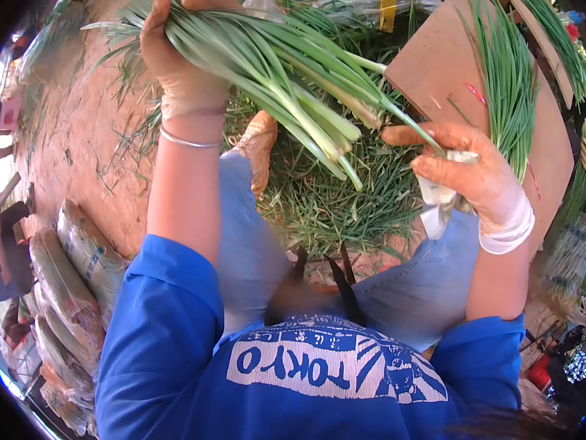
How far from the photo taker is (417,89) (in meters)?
0.259

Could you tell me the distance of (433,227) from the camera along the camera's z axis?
6.55 inches

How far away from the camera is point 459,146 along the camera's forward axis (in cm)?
13.3

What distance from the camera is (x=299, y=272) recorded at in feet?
1.354

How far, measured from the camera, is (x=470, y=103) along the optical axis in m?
0.253

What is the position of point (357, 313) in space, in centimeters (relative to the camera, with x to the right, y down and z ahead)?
(10.0, 14.8, 32.3)

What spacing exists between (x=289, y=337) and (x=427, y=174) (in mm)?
192

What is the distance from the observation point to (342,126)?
0.461 ft

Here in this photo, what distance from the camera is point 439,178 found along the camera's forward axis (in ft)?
0.444

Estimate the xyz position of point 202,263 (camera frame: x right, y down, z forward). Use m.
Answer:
(-0.098, 0.047, 0.228)

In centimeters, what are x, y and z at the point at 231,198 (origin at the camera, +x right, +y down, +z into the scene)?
(-8.4, -2.9, 30.2)

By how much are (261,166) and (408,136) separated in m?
0.537

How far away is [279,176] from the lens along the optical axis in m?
0.723

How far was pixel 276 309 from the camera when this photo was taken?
1.131 ft
